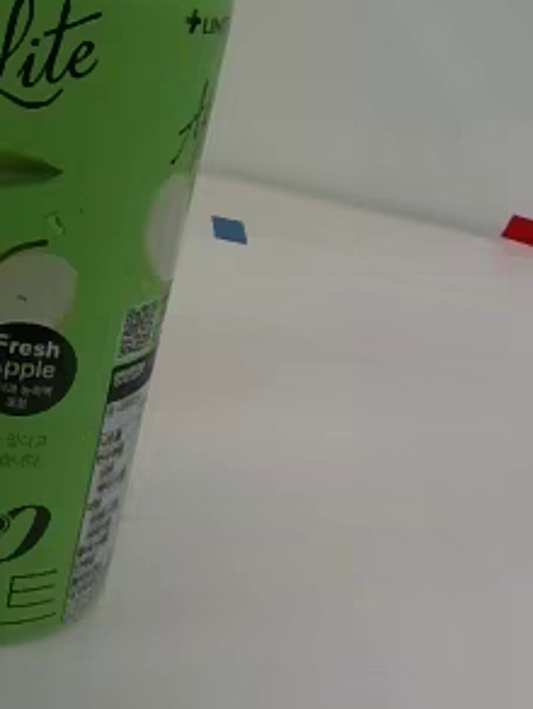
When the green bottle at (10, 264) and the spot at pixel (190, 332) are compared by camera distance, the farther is the spot at pixel (190, 332).
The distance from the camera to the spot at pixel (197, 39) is 7.0 in.
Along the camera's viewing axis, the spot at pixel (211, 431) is 13.8 in out.
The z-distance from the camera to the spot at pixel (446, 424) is 16.0 in.
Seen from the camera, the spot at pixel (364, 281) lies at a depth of 21.1 in.
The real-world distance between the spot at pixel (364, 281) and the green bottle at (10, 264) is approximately 14.5 in.
